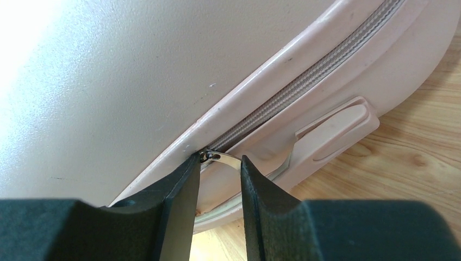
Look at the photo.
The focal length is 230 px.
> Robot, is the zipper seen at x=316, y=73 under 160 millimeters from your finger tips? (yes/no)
yes
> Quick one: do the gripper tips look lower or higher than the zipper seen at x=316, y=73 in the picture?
lower
